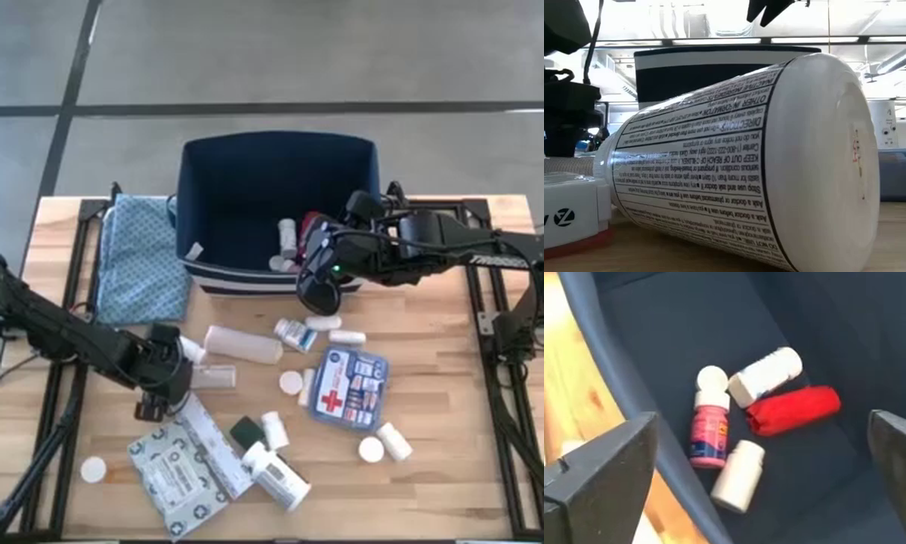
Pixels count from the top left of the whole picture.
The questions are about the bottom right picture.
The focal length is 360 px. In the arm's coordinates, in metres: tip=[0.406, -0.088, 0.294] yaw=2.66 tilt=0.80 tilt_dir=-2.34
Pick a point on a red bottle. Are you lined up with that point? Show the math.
Red bottle: at (795, 410)
Spot straight below the gripper: (668, 498)
Offset right in the image ≈ 0.131 m
Offset up in the image ≈ 0.095 m
Image right, in the arm's axes = (cos(yaw), sin(yaw)) = (cos(2.66), sin(2.66)) = (-0.886, 0.463)
Image up, in the arm's axes = (-sin(yaw), cos(yaw)) = (-0.463, -0.886)
Move = offset right × image right + offset up × image up = 0.131 × (-0.886, 0.463) + 0.095 × (-0.463, -0.886) = (-0.160, -0.024) m
Target = tip + move = (0.406, -0.088) + (-0.160, -0.024) = (0.246, -0.112) m
Length of the move = √((-0.160)² + (-0.024)²) = 0.162 m
Lined up (within 0.02 m)? 0.162 ≥ 0.02, so no
